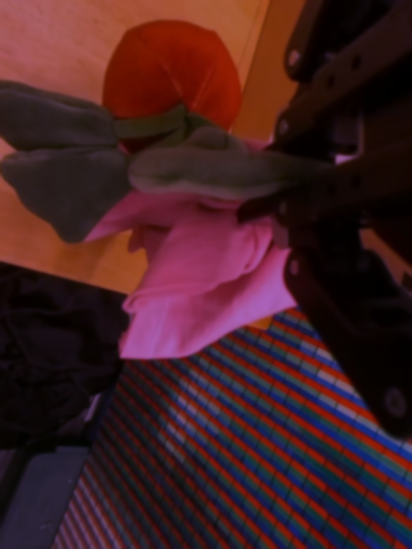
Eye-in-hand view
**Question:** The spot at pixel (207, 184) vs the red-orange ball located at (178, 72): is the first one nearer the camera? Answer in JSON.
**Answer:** {"answer": true}

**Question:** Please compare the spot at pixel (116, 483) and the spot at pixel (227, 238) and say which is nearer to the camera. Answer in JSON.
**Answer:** {"answer": "spot at pixel (227, 238)"}

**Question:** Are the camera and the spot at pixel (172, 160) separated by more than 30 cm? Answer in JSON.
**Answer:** {"answer": false}

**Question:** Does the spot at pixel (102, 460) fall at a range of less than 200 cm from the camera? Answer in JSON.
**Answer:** {"answer": true}

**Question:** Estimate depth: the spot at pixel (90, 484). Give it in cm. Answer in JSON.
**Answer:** {"answer_cm": 133.0}

